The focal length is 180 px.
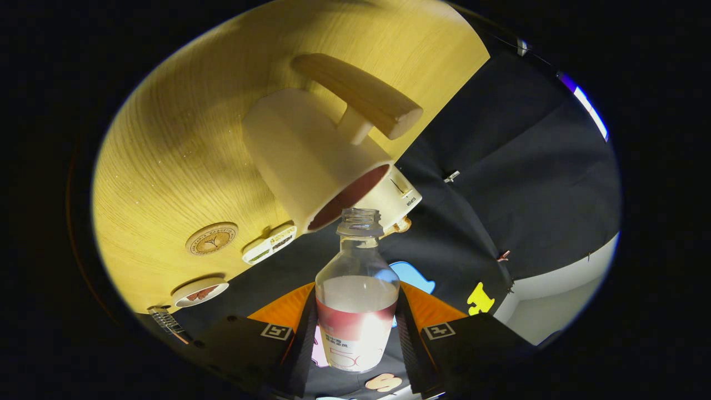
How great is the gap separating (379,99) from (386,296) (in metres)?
0.123

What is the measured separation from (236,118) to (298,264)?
2.085ft

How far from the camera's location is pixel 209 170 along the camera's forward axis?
0.400 feet

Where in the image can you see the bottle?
(357, 300)

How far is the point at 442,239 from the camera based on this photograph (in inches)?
35.86

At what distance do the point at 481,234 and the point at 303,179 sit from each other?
4.279ft

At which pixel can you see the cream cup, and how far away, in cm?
(311, 161), 9.0 cm

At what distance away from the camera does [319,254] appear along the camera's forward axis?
0.676 meters

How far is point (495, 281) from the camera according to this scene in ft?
3.028

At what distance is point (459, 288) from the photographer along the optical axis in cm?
81.4

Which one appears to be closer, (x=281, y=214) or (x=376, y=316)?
(x=376, y=316)

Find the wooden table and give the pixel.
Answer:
(183, 156)

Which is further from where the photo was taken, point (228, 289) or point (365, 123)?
point (228, 289)

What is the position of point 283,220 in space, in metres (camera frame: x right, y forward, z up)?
(-0.156, 0.346, -0.031)

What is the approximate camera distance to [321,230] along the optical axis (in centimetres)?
72.1

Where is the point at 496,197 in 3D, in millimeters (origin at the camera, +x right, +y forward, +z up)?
(839, 897, 70)

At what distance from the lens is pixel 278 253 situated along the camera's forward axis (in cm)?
62.4

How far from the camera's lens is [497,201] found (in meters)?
0.902

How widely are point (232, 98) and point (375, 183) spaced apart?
0.483 feet

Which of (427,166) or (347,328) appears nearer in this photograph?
(347,328)
